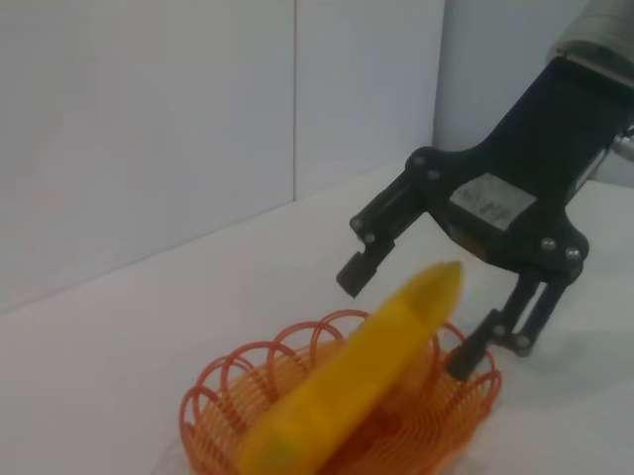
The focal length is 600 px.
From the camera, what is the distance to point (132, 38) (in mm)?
479

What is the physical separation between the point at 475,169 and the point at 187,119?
0.329 meters

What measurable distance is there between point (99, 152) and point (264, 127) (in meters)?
0.197

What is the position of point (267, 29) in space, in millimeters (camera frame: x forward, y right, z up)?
(598, -42, 209)

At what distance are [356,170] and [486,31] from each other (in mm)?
296

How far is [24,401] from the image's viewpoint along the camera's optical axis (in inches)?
14.42

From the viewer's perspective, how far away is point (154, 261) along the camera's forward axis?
556mm

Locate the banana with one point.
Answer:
[357,380]

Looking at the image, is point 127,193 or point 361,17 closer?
point 127,193

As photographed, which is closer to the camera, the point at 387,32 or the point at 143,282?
the point at 143,282

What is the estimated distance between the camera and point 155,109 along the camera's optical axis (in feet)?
1.691

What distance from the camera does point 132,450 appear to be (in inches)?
12.91

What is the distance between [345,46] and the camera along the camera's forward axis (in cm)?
70.8

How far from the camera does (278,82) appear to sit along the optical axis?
0.632 m

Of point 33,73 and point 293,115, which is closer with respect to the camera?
point 33,73

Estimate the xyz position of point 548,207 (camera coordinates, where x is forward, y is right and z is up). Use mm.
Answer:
(278, 109, 15)

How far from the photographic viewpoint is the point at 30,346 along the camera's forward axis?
42.3 cm

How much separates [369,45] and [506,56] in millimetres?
246

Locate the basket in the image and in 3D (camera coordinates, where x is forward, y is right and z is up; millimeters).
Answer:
[223, 406], at (313, -45, -86)
